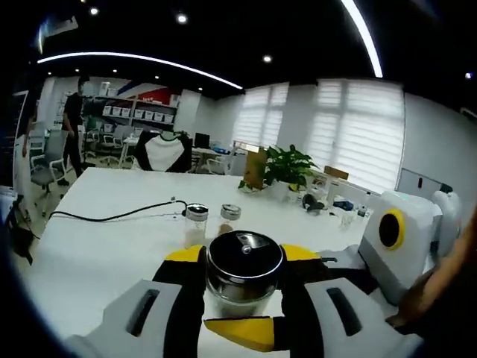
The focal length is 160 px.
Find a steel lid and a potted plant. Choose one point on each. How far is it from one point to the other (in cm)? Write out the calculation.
Steel lid: pixel (241, 253), depth ≈ 8.4 cm
Potted plant: pixel (287, 167), depth ≈ 91.1 cm
Difference in the image plane ≈ 28.1 cm
Depth difference = 91.1 - 8.4 = 82.7 cm
Straight-line distance = √(difference in the image plane² + depth difference²) = √(28.1² + 82.7²) = 87.3 cm
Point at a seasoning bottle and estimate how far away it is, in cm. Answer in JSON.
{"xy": [196, 212], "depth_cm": 34.7}
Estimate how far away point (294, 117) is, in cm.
286.2
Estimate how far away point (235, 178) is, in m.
1.355
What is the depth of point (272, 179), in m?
0.983
